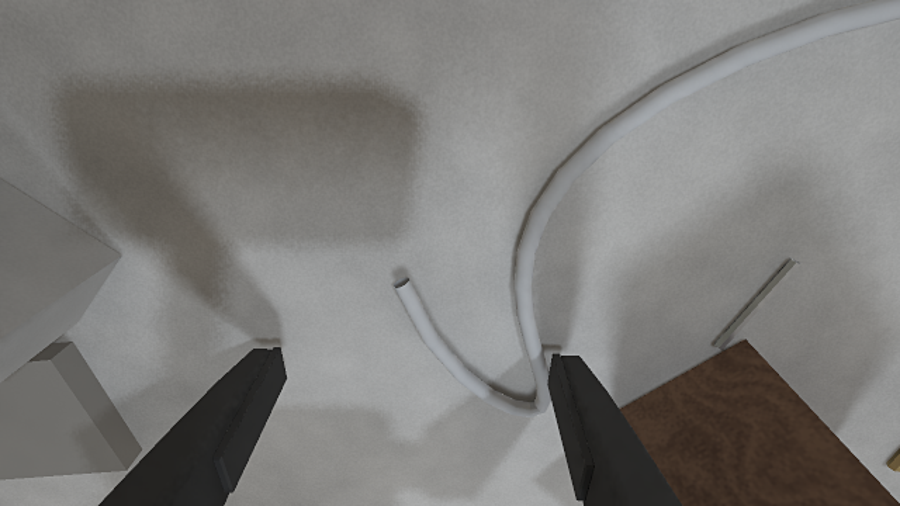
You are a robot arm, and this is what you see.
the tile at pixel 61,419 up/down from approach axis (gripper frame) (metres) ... down 0.025
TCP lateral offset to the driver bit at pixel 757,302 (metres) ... right 0.104
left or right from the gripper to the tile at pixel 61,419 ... left
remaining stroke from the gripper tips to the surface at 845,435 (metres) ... 0.008
